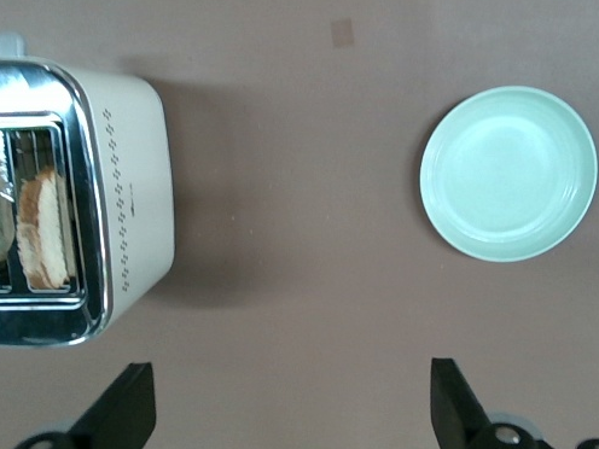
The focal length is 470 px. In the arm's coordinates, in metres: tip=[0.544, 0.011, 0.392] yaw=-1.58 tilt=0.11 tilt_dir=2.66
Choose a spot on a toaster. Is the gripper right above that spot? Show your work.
Toaster: pixel (92, 126)
Spot straight below the gripper: (332, 184)
Error right in the picture ≈ -0.190 m
Error up in the picture ≈ 0.081 m
Picture right, in the arm's axes = (cos(yaw), sin(yaw)) = (cos(-1.58), sin(-1.58)) = (-0.009, -1.000)
Picture up, in the arm's axes = (-sin(yaw), cos(yaw)) = (1.000, -0.009)
Move = error right * picture right + error up * picture up = -0.190 * (-0.009, -1.000) + 0.081 * (1.000, -0.009) = (0.083, 0.189) m
Goal = tip + move = (0.544, 0.011) + (0.083, 0.189) = (0.627, 0.200) m
Length of the move = sqrt(0.083^2 + 0.189^2) = 0.206 m
Lined up (within 0.02 m)? 0.206 >= 0.02, so no
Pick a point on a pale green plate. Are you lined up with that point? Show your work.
Pale green plate: pixel (510, 159)
Spot straight below the gripper: (332, 184)
Error right in the picture ≈ 0.206 m
Error up in the picture ≈ 0.027 m
Picture right, in the arm's axes = (cos(yaw), sin(yaw)) = (cos(-1.58), sin(-1.58)) = (-0.009, -1.000)
Picture up, in the arm's axes = (-sin(yaw), cos(yaw)) = (1.000, -0.009)
Move = error right * picture right + error up * picture up = 0.206 * (-0.009, -1.000) + 0.027 * (1.000, -0.009) = (0.025, -0.206) m
Goal = tip + move = (0.544, 0.011) + (0.025, -0.206) = (0.569, -0.195) m
Length of the move = sqrt(0.025^2 + (-0.206)^2) = 0.208 m
Lined up (within 0.02 m)? 0.208 >= 0.02, so no
